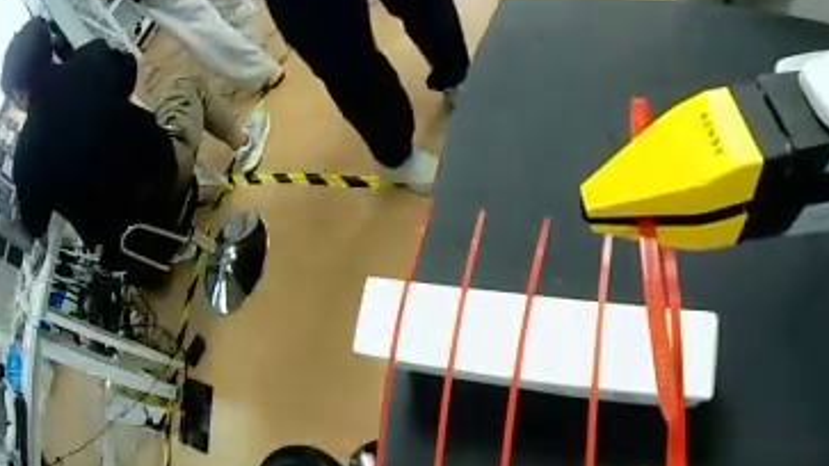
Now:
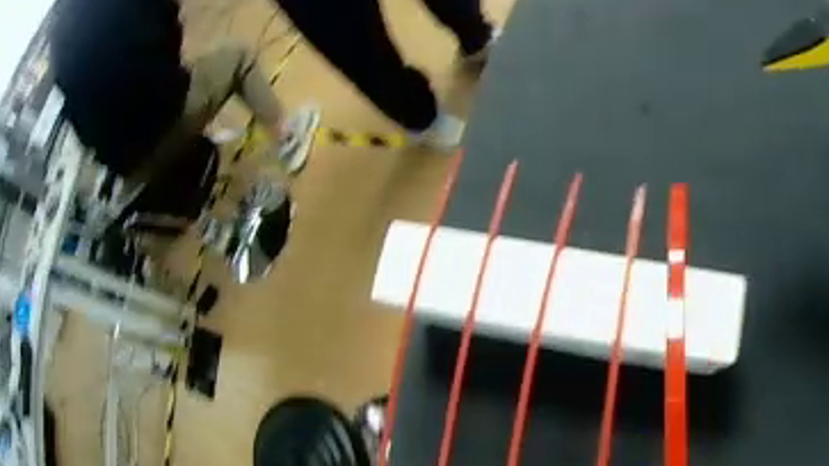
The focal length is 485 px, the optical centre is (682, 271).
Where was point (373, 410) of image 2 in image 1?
[366, 457]
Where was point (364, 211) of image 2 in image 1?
[341, 255]
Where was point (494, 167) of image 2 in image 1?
[465, 214]
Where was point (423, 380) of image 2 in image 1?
[410, 428]
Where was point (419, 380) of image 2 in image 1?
[405, 427]
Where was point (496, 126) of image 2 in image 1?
[468, 167]
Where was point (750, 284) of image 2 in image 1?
[722, 321]
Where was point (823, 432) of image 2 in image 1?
[809, 457]
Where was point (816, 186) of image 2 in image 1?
hidden
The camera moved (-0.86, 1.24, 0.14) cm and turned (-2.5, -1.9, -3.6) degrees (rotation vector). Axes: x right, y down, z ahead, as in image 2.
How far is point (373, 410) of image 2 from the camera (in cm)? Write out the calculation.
Match in image 1: (366, 457)
Lens distortion: too large to triangulate
Estimated depth ≈ 105.7 cm
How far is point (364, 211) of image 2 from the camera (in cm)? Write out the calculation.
Match in image 1: (341, 255)
Lens distortion: too large to triangulate
Estimated depth ≈ 124.9 cm
